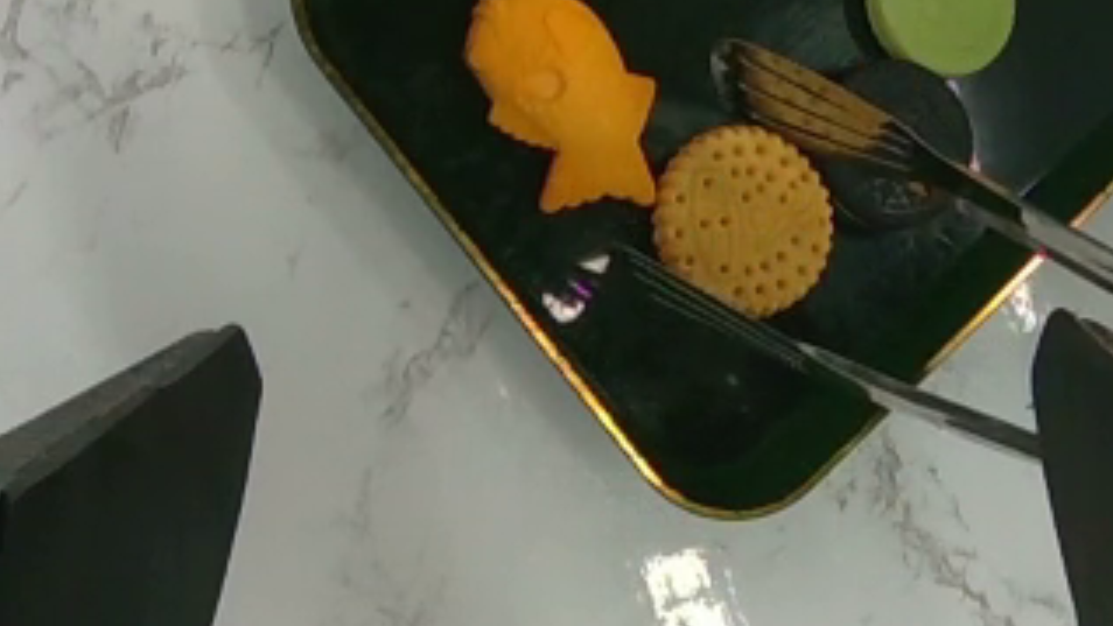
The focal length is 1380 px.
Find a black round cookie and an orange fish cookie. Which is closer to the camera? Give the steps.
Black round cookie: at (918, 96), depth ≈ 36.5 cm
Orange fish cookie: at (558, 85), depth ≈ 32.9 cm
Compare the depths: 32.9 < 36.5
Answer: orange fish cookie
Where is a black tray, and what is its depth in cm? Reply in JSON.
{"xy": [1111, 57], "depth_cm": 40.3}
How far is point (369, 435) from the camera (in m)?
0.324
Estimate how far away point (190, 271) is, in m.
0.316
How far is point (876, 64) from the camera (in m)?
0.363
